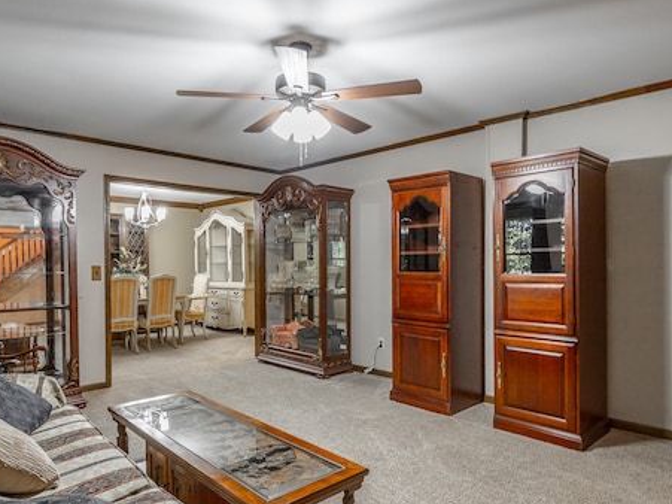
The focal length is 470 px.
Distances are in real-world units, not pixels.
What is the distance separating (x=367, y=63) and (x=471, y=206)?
67.1 inches

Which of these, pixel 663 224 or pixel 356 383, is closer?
pixel 663 224

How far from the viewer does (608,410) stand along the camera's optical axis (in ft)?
11.6

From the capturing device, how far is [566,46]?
111 inches

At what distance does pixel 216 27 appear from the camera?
2.47 m

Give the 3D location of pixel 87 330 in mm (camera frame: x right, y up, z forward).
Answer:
(-2370, -747, 4379)

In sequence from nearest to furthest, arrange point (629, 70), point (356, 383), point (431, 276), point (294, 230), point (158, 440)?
point (158, 440) → point (629, 70) → point (431, 276) → point (356, 383) → point (294, 230)

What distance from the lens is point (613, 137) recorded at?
11.7 feet

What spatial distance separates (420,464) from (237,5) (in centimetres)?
268

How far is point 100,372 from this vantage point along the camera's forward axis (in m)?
4.44

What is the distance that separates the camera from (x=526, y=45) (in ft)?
9.13

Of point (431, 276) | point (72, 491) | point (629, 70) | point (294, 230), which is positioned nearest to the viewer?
point (72, 491)

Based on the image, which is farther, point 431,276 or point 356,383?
point 356,383

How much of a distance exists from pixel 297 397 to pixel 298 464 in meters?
2.42

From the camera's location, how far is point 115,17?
2.35 metres

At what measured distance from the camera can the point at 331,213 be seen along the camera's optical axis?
5.22 meters

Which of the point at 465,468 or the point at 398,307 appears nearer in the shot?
the point at 465,468

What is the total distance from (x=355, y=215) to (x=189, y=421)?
11.2 ft

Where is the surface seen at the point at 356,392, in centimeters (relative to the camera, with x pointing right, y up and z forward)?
(19, -131, 435)

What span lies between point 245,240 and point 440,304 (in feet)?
14.8

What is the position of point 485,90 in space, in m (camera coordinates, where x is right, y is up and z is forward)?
(1.04, 1.13, 3.44)

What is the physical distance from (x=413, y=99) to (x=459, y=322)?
5.95 ft

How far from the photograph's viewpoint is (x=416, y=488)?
2.52m
